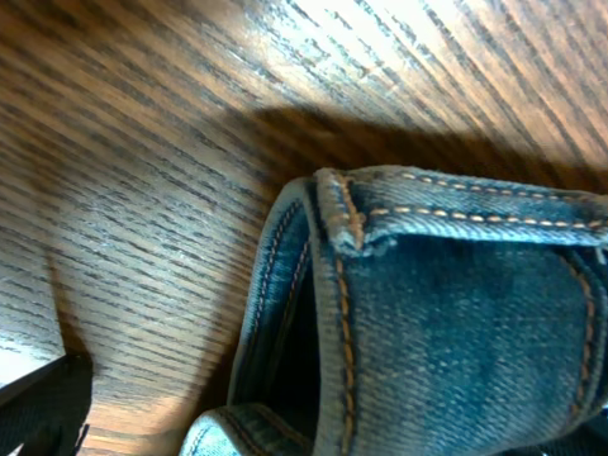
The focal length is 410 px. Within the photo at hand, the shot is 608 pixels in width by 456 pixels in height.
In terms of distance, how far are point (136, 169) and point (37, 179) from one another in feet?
0.05

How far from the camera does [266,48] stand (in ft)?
0.20

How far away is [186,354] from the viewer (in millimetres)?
99

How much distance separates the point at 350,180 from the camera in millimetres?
64

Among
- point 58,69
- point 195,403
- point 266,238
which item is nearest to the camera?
point 58,69

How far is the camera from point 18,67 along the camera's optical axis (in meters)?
0.06

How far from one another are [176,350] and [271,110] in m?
0.06

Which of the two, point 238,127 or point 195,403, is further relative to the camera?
point 195,403

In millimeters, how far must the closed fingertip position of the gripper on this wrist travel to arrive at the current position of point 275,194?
44

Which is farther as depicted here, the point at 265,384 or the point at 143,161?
the point at 265,384

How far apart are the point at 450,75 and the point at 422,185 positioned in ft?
0.07

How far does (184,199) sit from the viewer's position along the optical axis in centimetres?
7.4

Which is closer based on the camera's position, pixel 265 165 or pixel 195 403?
pixel 265 165

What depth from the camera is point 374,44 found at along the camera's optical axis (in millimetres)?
65

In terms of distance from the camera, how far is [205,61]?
0.06 meters

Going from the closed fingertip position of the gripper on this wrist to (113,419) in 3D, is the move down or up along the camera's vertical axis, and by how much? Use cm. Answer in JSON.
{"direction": "down", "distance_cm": 1.8}

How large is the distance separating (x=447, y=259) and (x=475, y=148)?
0.098 ft

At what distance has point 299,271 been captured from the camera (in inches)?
3.14

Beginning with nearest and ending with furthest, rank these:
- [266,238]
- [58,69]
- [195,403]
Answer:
[58,69]
[266,238]
[195,403]

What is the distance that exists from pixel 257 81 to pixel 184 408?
0.09 m

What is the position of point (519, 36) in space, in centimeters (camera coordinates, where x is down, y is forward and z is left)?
(-3.2, 6.9, -3.6)

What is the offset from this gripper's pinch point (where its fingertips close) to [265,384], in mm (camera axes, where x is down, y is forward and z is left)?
(3, 1, 3)

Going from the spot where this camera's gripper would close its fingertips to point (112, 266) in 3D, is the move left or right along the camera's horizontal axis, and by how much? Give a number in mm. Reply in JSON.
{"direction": "left", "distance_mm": 32}

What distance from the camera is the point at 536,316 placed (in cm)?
6.2

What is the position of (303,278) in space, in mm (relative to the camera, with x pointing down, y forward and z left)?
(10, 81, 0)

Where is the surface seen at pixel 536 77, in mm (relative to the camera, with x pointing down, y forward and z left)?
(-27, 74, -41)

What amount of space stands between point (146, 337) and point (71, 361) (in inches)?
0.62
